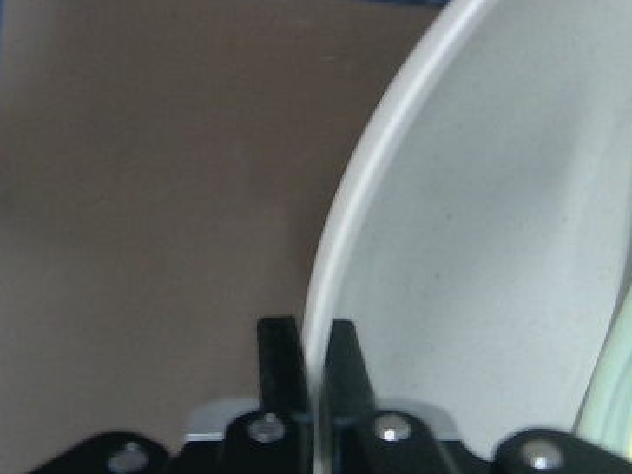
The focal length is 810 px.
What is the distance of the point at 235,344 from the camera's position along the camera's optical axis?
0.217 metres

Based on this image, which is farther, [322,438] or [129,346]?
[129,346]

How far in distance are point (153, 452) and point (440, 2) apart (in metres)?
0.132

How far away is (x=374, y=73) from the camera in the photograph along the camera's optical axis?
0.649 ft

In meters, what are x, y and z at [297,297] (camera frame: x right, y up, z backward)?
(-0.005, -0.016, -0.218)

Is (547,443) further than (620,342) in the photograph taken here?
No

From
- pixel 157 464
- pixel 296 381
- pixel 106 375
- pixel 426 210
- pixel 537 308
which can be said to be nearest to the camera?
pixel 157 464

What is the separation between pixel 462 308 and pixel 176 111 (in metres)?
0.077

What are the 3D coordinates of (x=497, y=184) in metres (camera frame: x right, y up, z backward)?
(0.036, 0.010, -0.163)

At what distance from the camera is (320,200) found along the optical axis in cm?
20.8

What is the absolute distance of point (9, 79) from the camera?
0.167m

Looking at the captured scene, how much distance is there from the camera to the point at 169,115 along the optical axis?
184 mm

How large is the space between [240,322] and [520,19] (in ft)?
0.356

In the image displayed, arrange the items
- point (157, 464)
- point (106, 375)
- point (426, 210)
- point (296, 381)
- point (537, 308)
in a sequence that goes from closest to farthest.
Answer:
point (157, 464), point (296, 381), point (426, 210), point (537, 308), point (106, 375)

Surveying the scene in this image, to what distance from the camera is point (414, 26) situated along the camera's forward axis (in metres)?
0.197

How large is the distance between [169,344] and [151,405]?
19mm

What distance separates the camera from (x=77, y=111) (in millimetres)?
176

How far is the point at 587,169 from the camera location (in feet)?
0.568

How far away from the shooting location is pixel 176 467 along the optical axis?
107mm

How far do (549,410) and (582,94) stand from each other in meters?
0.079

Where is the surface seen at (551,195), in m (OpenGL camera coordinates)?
(0.048, 0.009, -0.172)

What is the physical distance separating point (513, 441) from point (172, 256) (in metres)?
0.107

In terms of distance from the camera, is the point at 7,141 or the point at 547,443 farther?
the point at 7,141
